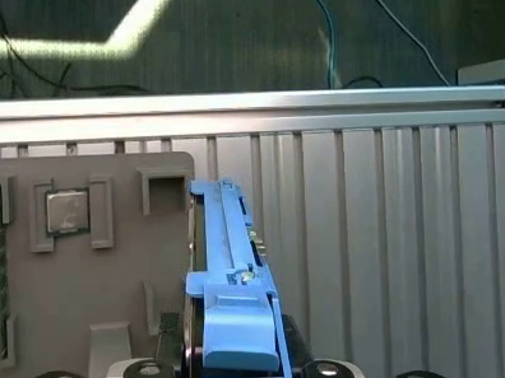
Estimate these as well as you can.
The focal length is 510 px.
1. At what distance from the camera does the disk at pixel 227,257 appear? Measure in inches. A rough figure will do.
6 inches
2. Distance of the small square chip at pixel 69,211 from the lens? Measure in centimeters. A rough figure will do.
41 centimeters
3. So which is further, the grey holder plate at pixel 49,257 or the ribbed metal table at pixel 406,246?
the ribbed metal table
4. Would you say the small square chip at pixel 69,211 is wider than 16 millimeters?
yes
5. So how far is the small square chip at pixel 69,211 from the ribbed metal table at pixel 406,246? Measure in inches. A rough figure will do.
12 inches
